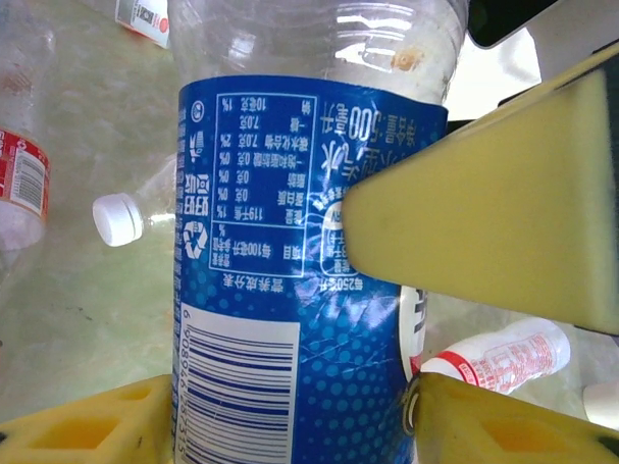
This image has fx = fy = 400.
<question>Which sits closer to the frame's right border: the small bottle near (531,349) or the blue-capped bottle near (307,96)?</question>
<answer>the small bottle</answer>
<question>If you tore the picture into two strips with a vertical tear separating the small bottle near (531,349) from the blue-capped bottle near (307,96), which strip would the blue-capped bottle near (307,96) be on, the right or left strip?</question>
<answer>left</answer>
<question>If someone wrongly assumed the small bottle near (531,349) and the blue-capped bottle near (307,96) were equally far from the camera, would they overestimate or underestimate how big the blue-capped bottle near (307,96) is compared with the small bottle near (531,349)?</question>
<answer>overestimate</answer>
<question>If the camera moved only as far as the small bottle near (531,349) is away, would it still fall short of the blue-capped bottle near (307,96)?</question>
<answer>no</answer>
